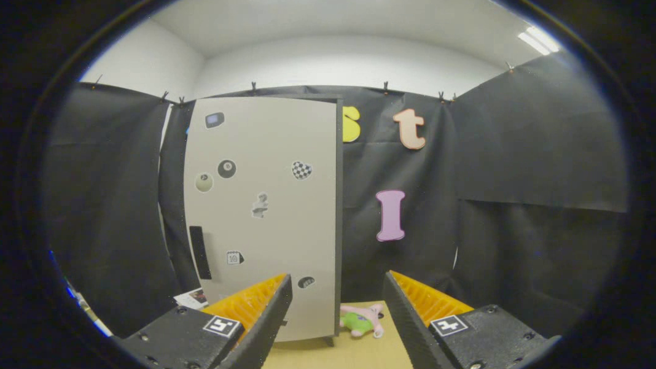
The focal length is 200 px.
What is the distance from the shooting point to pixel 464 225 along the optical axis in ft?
2.95

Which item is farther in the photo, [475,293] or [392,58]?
[392,58]

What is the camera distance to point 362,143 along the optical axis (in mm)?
1041

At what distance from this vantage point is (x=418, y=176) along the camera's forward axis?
39.86 inches

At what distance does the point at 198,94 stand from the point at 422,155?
1693 mm

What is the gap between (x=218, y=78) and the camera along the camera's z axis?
3.853ft

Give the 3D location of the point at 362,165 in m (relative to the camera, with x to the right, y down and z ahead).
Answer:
(0.179, -0.116, 1.031)

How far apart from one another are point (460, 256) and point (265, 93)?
1.65m

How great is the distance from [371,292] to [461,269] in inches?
22.60

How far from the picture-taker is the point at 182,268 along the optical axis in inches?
34.85

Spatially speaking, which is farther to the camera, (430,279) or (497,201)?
(430,279)

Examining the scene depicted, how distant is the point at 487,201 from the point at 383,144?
0.65 meters

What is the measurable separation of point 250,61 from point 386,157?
4.459 feet

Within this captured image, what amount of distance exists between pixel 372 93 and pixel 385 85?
0.14 m

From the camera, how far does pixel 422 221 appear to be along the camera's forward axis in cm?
100.8

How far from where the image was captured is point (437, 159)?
3.345 feet

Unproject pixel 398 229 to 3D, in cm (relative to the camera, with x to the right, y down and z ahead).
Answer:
(39.2, 27.9, 101.8)

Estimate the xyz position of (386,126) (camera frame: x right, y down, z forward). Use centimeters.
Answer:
(32.4, -38.3, 104.4)

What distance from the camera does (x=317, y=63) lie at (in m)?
1.16

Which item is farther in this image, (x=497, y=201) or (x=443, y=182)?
(x=443, y=182)

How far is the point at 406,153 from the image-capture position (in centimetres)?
103.8
